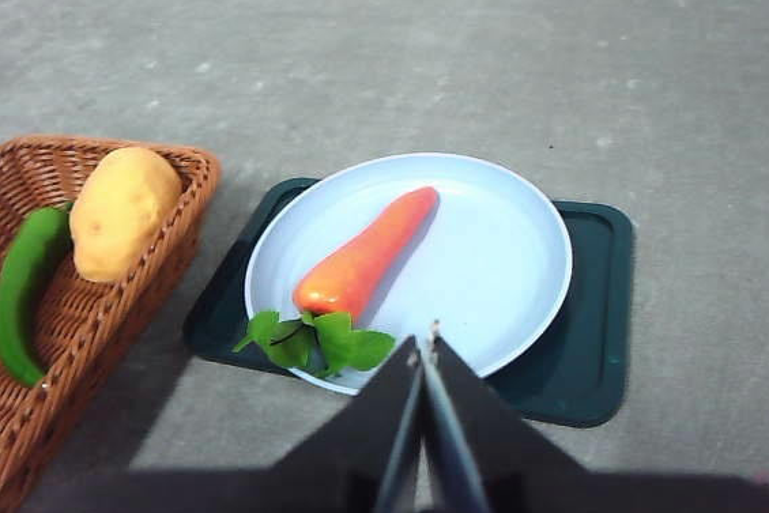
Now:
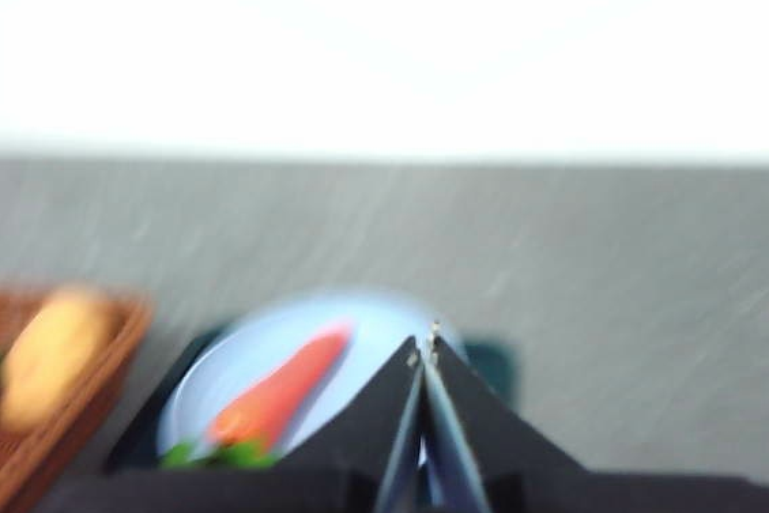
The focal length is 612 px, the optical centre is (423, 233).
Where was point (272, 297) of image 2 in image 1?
[349, 146]
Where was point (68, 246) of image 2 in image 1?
[132, 83]
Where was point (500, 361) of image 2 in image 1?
[609, 231]
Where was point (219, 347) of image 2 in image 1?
[295, 204]
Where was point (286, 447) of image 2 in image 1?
[370, 316]
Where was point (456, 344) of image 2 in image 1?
[557, 209]
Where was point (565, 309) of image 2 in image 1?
[689, 170]
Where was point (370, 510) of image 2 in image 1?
on the gripper
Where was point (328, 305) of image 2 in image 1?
[412, 160]
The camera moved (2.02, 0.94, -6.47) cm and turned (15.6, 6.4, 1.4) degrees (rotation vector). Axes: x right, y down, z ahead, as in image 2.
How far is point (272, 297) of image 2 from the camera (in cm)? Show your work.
Same point in image 1: (349, 146)
Lens distortion: small
Corrected for the turn = (349, 146) rotated by (-15.6, -6.4, -1.4) degrees = (278, 317)
Parallax in y = 317 - 297 = 20 px
Pixels from centre = 317 - 233 = 84 px
Depth = (focal length * move down - pixels from centre * move ahead) / parallax = (612 * 0.94 - 84 * (-6.47)) / 20 = (575.28 - (-543.48)) / 20 = 1118.76 / 20 = 55.9 cm
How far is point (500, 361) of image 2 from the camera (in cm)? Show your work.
Same point in image 1: (609, 231)
Lens distortion: small
Corrected for the turn = (609, 231) rotated by (-15.6, -6.4, -1.4) degrees = (543, 396)
Parallax in x = 543 - 500 = 43 px
Pixels from centre = 543 - 423 = 120 px
Depth = (focal length * move right - pixels from centre * move ahead) / parallax = (612 * 2.02 - 120 * (-6.47)) / 43 = (1236.24 - (-776.4)) / 43 = 2012.64 / 43 = 46.8 cm
